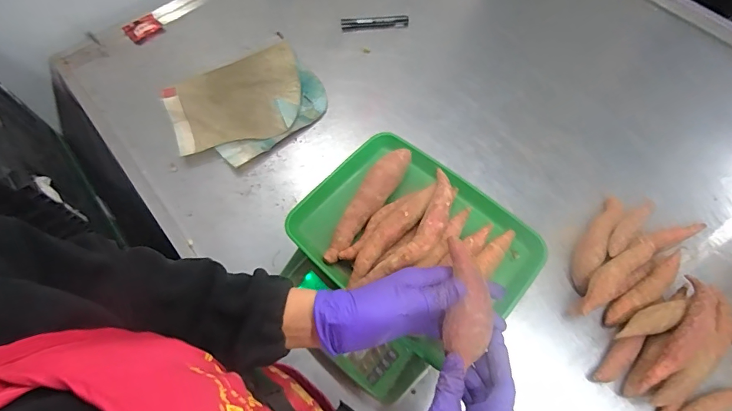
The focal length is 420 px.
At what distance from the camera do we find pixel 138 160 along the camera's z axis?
2.376 ft

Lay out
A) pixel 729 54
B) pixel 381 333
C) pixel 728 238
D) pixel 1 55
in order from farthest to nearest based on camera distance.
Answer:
pixel 729 54 > pixel 1 55 > pixel 728 238 > pixel 381 333

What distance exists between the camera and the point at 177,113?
74.2 cm

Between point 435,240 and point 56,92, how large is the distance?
829mm

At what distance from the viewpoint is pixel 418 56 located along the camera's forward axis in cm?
84.9

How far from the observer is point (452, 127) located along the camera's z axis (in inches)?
30.01

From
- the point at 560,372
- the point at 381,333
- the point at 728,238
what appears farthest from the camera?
the point at 728,238

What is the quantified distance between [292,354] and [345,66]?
0.562 m

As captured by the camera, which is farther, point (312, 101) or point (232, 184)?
point (312, 101)

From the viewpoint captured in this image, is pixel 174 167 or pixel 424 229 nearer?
pixel 424 229

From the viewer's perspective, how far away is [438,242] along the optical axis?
1.666 feet

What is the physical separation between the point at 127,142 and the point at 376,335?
59.5 centimetres

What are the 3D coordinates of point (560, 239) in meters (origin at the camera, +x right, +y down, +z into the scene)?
(0.306, 0.053, 0.658)

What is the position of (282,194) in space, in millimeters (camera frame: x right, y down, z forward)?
(-142, -19, 708)

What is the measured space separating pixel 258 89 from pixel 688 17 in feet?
2.981

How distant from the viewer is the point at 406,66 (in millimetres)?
839

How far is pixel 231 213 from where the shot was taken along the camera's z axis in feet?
2.250

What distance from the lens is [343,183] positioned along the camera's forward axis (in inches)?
23.38

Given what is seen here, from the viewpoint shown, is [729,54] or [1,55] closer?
[1,55]

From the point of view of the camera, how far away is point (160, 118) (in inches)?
30.95

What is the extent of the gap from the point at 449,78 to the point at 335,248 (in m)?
0.465

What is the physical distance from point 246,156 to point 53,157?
423mm

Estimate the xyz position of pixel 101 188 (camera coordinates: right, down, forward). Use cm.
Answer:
(-72.3, -4.7, 114.2)
